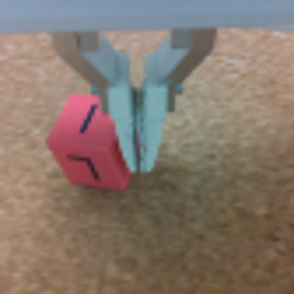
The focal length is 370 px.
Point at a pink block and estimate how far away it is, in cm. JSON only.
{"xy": [82, 141], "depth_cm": 16.6}
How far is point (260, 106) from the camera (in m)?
0.221
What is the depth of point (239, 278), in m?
0.165
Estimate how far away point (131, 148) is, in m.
0.168
